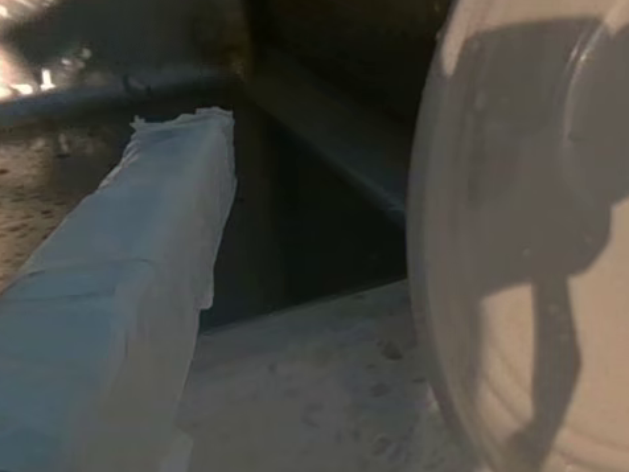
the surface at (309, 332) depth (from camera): 197 mm
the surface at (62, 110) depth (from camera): 386 mm
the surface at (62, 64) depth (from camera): 391 mm
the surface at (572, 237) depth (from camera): 188 mm
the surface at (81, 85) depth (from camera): 393 mm
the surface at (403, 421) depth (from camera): 205 mm
